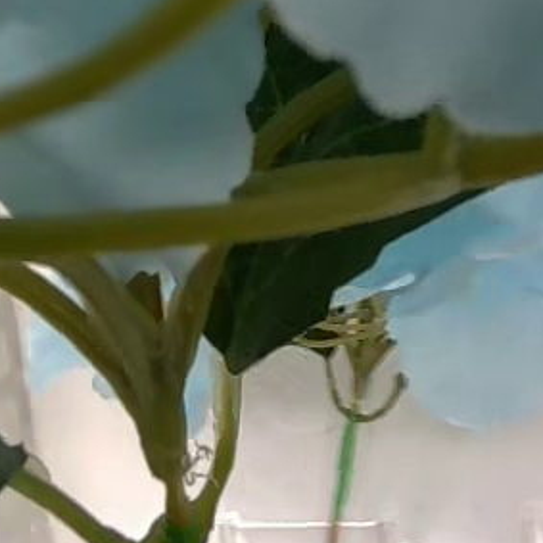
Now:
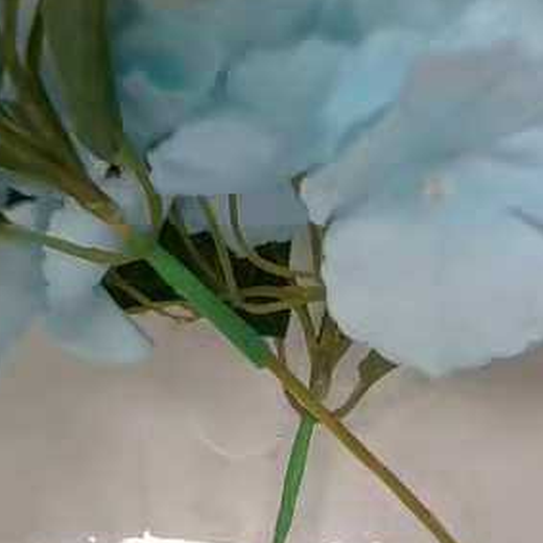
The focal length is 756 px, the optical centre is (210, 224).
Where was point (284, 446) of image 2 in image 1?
[341, 423]
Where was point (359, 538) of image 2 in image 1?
[407, 496]
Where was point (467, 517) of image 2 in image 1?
[495, 476]
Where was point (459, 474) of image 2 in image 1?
[487, 441]
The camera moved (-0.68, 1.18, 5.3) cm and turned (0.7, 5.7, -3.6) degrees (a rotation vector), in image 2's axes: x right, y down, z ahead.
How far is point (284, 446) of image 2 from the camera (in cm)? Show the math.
Match in image 1: (341, 423)
Lens distortion: small
Without the rotation = (341, 423) rotated by (-0.7, -5.7, 3.6) degrees = (252, 436)
Disparity in x = 252 - 284 = -32 px
Pixels from centre = 252 - 210 = 42 px
Depth = (focal length × move right - pixels from centre × move ahead) / disparity = (756 × (-0.68) - 42 × 5.3) / (-32) = (-514.08 - 222.6) / (-32) = -736.68 / (-32) = 23.0 cm
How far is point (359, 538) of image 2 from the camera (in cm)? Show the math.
Match in image 1: (407, 496)
Lens distortion: small
Without the rotation = (407, 496) rotated by (-0.7, -5.7, 3.6) degrees = (312, 510)
Disparity in x = 312 - 359 = -47 px
Pixels from centre = 312 - 210 = 102 px
Depth = (focal length × move right - pixels from centre × move ahead) / disparity = (756 × (-0.68) - 102 × 5.3) / (-47) = (-514.08 - 540.6) / (-47) = -1054.68 / (-47) = 22.4 cm
